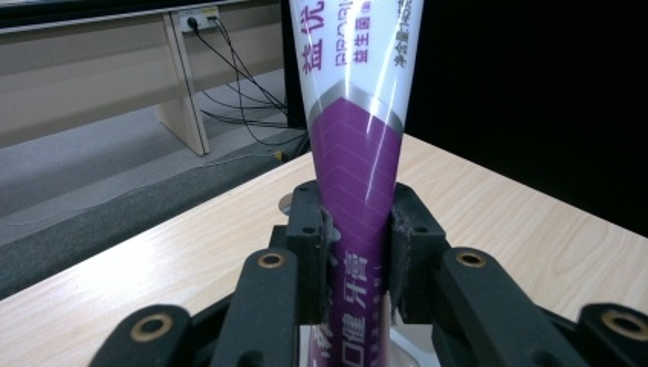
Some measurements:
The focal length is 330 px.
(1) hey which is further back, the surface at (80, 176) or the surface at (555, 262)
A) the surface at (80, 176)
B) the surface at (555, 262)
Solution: A) the surface at (80, 176)
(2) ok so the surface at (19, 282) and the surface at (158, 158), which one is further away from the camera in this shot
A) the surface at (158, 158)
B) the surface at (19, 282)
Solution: A) the surface at (158, 158)
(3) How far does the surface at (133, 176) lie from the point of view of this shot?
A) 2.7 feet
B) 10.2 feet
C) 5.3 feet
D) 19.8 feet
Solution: C) 5.3 feet
